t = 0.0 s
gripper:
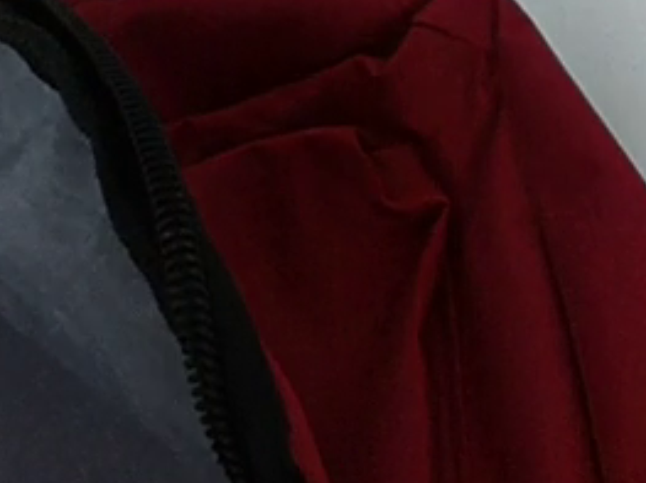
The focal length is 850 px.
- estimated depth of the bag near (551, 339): 21 cm
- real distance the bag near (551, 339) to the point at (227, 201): 10 cm
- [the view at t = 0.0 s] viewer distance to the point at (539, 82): 23 cm
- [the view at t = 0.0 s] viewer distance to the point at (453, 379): 22 cm
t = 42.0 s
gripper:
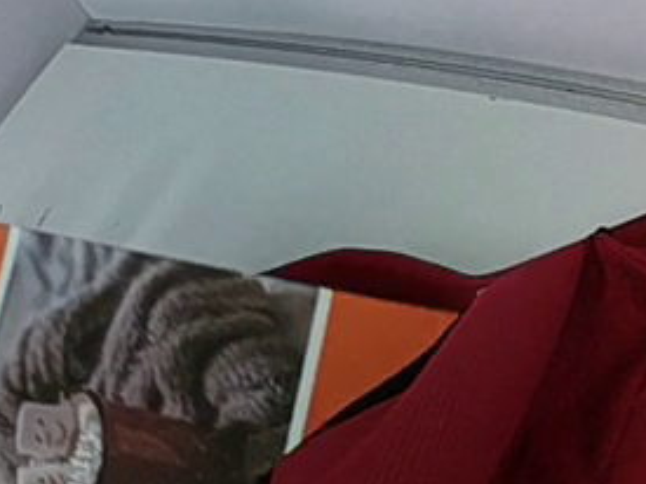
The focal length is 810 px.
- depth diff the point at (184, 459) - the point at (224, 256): -26 cm
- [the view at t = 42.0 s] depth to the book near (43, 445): 29 cm
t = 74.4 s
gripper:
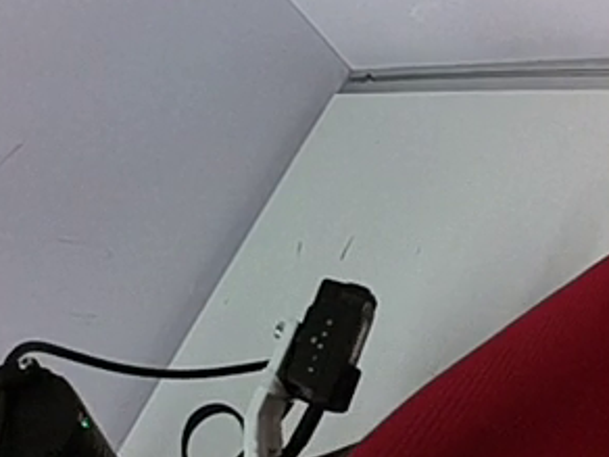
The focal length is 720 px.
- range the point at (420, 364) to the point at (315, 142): 34 cm
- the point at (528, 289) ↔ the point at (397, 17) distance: 35 cm
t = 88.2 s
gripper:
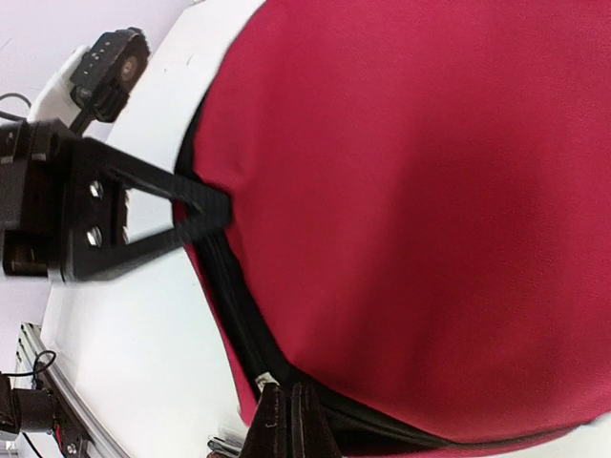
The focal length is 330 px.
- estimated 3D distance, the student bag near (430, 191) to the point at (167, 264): 28 cm
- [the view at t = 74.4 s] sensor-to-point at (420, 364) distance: 53 cm
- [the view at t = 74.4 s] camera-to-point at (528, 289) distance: 50 cm
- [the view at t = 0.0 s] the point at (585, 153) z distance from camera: 22 cm
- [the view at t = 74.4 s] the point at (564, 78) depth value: 62 cm
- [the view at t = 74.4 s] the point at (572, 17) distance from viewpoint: 58 cm
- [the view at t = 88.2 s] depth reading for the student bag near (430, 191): 11 cm
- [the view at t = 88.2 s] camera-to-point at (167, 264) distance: 31 cm
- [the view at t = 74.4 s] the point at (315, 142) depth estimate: 79 cm
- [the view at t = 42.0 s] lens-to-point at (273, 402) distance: 29 cm
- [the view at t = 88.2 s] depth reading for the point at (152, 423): 26 cm
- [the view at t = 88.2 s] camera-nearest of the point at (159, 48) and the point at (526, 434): the point at (526, 434)
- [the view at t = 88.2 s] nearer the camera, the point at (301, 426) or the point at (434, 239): the point at (301, 426)
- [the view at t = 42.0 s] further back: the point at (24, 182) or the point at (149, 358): the point at (24, 182)
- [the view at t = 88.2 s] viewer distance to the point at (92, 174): 13 cm
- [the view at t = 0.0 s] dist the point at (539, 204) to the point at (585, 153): 2 cm
